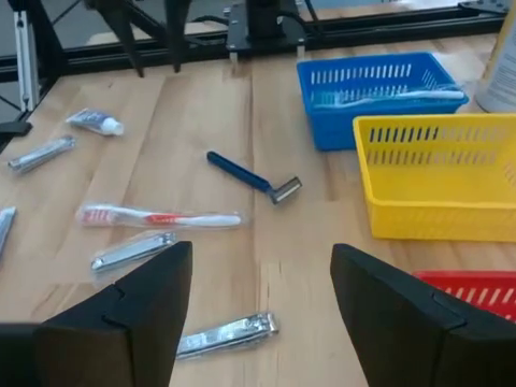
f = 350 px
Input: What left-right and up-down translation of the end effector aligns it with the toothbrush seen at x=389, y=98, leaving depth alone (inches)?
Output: right 5.7 / up 1.0
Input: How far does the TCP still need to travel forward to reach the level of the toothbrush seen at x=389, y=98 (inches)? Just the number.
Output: 10.5
